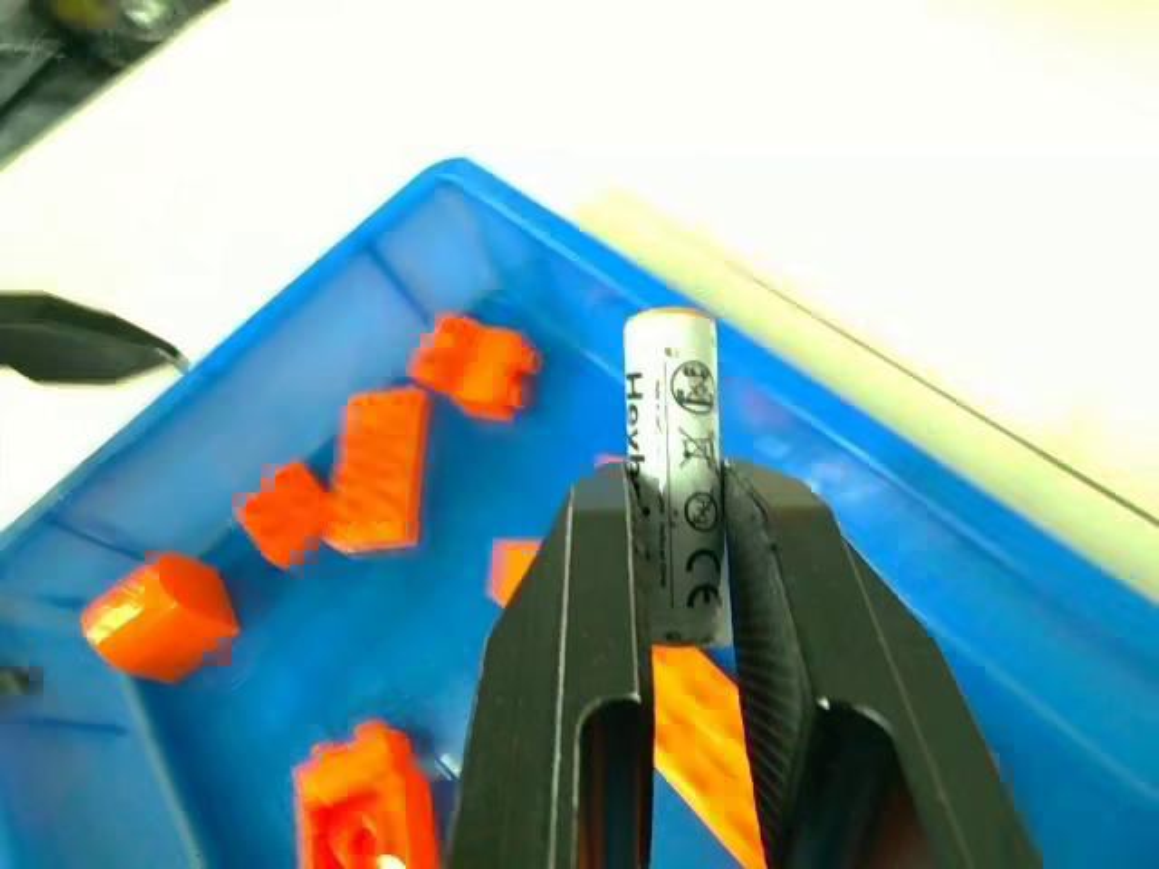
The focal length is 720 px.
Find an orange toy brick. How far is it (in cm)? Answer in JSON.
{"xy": [154, 625], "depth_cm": 23.4}
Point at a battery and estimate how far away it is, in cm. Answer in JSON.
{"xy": [670, 343], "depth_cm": 9.8}
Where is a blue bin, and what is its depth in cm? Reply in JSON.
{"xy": [122, 770], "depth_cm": 22.2}
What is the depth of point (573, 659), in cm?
6.2
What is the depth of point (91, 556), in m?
0.251
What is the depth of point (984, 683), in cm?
17.6
